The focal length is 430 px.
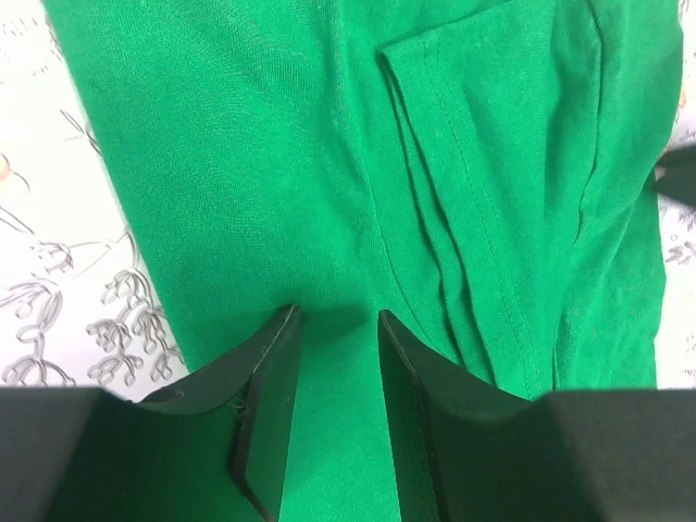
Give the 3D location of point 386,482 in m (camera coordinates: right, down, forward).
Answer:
(0.020, 0.092, 0.180)

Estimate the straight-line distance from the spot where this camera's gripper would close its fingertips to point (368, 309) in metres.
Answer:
0.015

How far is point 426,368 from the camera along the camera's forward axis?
0.090m

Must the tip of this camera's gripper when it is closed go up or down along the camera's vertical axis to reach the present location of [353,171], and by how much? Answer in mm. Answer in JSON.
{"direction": "up", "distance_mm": 50}

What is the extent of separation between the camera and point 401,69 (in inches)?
5.81

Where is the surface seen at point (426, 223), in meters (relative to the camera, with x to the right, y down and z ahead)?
(0.034, -0.016, 0.164)

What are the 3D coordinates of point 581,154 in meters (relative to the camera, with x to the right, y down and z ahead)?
(0.108, -0.049, 0.189)

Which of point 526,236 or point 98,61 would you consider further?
point 526,236

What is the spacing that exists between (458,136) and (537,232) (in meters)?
0.059

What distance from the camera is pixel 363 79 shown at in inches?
5.69

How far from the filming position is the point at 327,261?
148 mm

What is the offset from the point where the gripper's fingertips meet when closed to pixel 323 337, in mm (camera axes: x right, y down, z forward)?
(-4, 8, 4)

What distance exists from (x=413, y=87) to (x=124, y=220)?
10.6 cm

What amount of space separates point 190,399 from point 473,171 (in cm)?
13.9

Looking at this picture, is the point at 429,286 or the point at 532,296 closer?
the point at 429,286

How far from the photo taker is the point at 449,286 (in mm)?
173

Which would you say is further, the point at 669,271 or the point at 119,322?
the point at 669,271

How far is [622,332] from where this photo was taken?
23.0cm

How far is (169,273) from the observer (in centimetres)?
13.0

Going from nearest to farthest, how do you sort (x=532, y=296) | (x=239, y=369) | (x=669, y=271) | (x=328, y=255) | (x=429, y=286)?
1. (x=239, y=369)
2. (x=328, y=255)
3. (x=429, y=286)
4. (x=532, y=296)
5. (x=669, y=271)

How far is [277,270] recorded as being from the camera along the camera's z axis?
14.2cm

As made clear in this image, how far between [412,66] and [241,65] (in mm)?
61

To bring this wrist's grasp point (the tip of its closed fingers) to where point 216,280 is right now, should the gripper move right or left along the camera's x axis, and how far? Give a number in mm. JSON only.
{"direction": "left", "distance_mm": 37}

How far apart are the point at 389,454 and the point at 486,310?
0.323 ft

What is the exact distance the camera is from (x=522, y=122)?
17.4cm

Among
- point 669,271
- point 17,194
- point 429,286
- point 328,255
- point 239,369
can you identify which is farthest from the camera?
point 669,271
